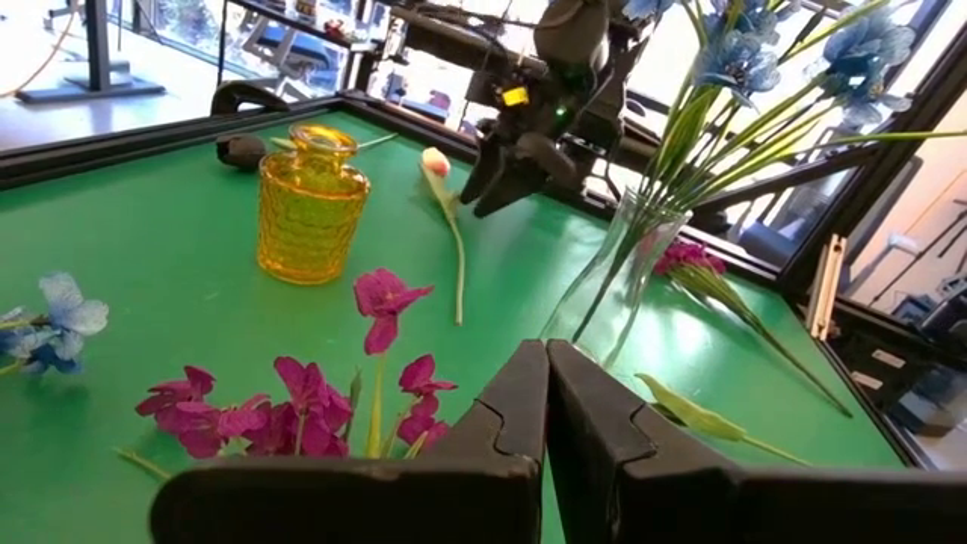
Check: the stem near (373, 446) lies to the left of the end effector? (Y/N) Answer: Y
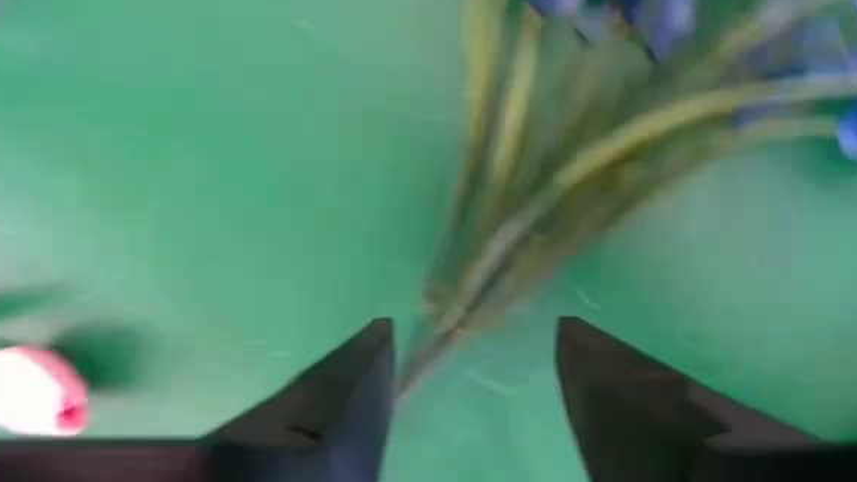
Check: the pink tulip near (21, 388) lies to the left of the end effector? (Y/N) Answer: Y
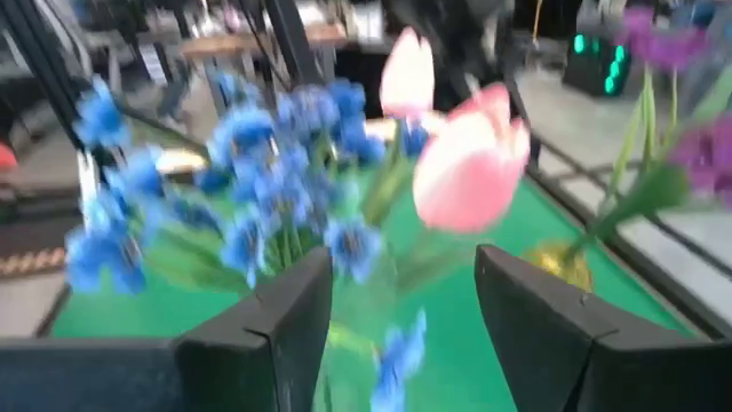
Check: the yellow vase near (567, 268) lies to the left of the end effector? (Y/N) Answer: N
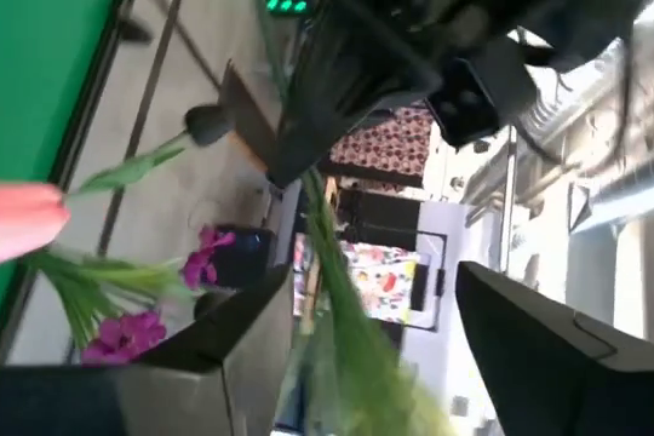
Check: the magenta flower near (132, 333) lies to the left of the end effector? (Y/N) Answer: Y
